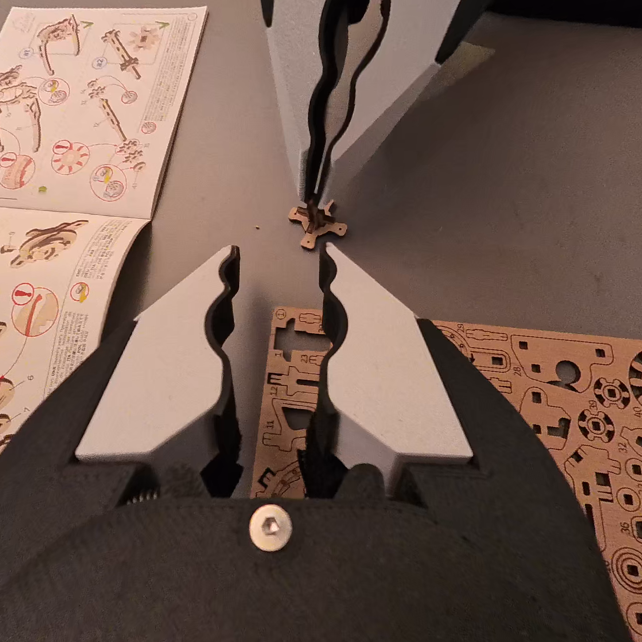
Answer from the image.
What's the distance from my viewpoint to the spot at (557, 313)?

168 mm

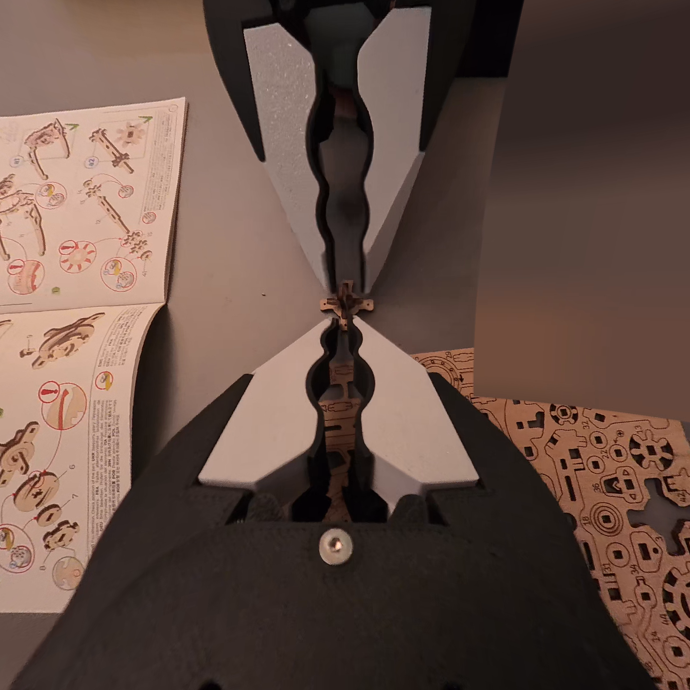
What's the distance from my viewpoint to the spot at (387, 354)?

104 mm

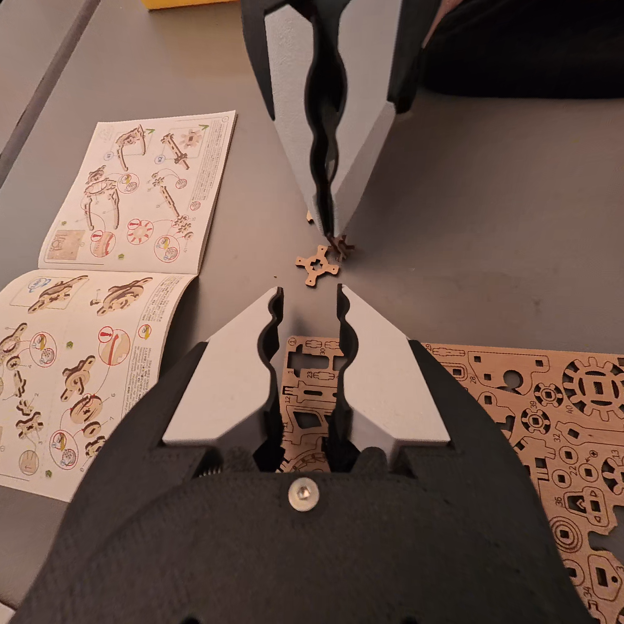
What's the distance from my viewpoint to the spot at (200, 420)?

68 mm

